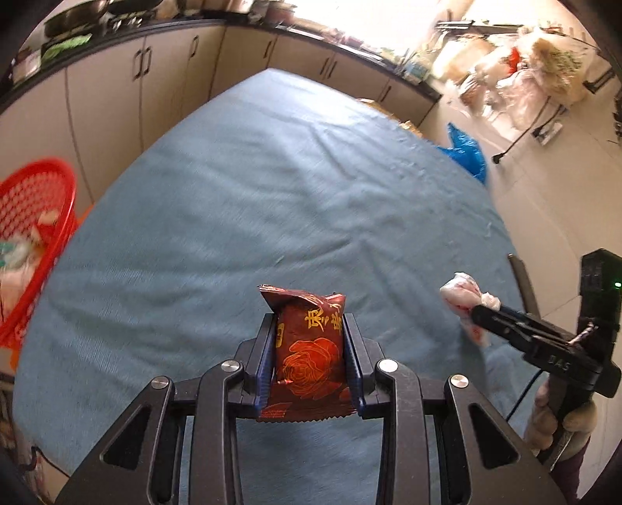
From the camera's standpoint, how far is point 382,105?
125.1cm

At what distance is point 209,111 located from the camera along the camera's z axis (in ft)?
0.803

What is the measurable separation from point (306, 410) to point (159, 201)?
17.2 centimetres

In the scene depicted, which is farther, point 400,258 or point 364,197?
point 364,197

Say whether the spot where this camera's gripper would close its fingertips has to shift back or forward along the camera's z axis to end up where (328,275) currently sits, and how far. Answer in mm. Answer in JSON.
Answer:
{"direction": "forward", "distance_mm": 51}

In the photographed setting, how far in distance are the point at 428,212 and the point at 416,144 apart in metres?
0.271

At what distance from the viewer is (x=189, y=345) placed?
0.386 ft

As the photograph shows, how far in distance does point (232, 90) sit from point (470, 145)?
929mm

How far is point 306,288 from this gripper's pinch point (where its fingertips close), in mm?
40

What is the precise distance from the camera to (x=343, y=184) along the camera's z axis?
254 mm

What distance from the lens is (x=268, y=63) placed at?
110.8 cm

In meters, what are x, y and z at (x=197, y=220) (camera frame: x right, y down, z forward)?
(-0.082, -0.029, 0.161)

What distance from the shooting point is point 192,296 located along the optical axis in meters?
0.133

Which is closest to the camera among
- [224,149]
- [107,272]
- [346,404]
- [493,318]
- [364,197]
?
[346,404]

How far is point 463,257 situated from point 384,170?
0.168 meters

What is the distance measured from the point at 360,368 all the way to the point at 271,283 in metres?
0.098

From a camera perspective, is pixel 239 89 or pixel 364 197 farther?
pixel 239 89

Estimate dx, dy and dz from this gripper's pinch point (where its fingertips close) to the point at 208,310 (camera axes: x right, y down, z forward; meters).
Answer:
(-0.060, -0.004, 0.002)

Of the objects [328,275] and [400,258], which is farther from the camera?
[400,258]

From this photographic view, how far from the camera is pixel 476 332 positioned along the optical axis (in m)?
0.181

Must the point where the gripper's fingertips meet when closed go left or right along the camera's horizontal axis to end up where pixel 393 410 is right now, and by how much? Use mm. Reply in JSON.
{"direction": "right", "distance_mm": 24}

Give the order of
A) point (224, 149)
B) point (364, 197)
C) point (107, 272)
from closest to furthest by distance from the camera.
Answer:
1. point (107, 272)
2. point (224, 149)
3. point (364, 197)

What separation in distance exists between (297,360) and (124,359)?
101mm

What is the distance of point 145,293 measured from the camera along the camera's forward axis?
0.394ft

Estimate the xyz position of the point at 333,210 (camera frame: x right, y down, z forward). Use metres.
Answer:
(0.022, -0.046, 0.223)

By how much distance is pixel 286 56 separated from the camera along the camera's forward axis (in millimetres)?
1062

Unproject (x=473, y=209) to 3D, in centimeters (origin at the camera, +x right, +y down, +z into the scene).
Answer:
(34.2, -10.3, 40.9)
